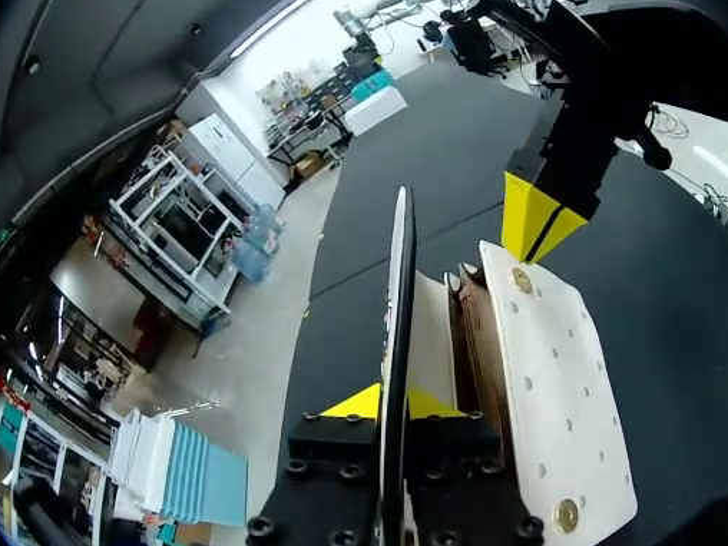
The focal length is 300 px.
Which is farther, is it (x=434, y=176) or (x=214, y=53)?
(x=214, y=53)

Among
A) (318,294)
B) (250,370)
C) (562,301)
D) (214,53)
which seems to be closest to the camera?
(562,301)

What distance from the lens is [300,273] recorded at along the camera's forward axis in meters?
2.644

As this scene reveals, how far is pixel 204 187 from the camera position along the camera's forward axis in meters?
3.462

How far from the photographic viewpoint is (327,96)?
4232 millimetres

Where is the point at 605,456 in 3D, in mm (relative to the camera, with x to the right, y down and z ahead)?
(130, 102, 103)

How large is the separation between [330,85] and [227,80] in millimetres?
2199

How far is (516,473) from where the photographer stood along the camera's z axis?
90 mm

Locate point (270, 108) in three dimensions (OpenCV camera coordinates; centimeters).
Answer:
(-181.8, -307.3, 490.5)

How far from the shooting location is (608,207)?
1.019ft

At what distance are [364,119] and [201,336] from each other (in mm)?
3021

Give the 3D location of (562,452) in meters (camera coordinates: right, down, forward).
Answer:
(0.090, 0.084, 0.100)

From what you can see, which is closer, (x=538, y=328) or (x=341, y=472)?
(x=341, y=472)

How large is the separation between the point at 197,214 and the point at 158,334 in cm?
227.9

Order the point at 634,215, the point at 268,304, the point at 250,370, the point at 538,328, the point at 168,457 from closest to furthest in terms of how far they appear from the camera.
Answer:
the point at 538,328
the point at 634,215
the point at 168,457
the point at 250,370
the point at 268,304

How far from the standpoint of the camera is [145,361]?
3.937 m

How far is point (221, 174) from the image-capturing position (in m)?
3.825

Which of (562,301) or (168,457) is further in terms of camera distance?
(168,457)

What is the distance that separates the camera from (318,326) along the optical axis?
54.2 centimetres

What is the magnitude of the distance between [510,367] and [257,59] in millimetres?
6087

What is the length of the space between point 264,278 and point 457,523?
126.96 inches

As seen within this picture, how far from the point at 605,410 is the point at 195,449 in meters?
1.706

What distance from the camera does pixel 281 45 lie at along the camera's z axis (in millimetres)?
4121
